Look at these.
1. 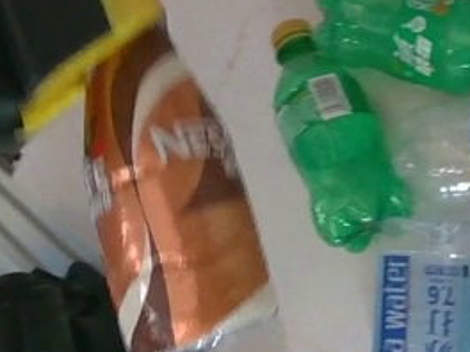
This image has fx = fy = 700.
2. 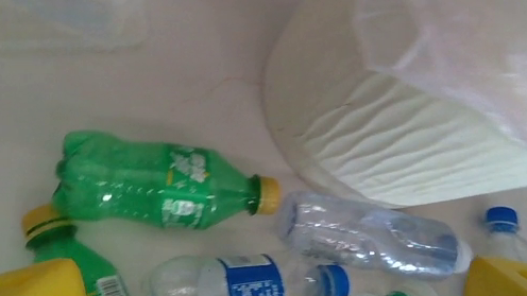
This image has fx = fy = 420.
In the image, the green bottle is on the left.
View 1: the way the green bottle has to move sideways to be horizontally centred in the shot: left.
